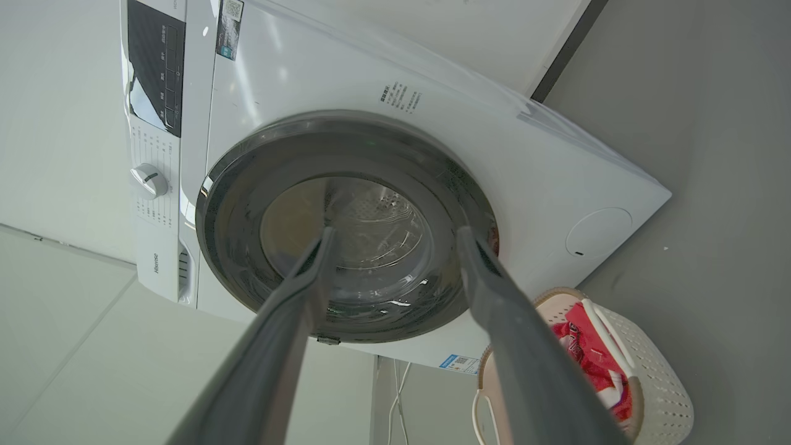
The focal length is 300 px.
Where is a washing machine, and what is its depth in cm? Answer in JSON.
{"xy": [311, 127], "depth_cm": 36.2}
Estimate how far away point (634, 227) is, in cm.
51.4
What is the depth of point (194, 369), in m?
1.155
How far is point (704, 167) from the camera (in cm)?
46.7
